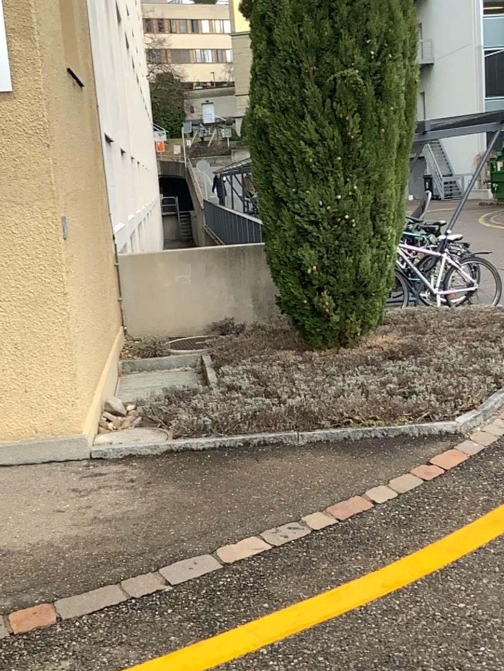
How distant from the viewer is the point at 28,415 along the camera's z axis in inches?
192

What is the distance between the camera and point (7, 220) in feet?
15.4

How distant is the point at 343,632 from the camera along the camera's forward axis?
10.0 feet

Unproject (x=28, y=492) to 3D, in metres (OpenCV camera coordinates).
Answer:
(-1.08, 0.76, 4.44)

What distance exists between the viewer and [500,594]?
3234mm

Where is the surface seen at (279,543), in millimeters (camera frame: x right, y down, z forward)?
(116, 870, 3794)

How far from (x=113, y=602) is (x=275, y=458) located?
1.63 metres

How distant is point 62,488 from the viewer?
14.7 feet

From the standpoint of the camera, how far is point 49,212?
4761 millimetres

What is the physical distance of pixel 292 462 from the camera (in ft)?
15.5

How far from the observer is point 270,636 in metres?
3.02

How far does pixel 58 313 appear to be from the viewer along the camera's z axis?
4.84 meters

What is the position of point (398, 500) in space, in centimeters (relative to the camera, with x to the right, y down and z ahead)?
(68, 77, 417)
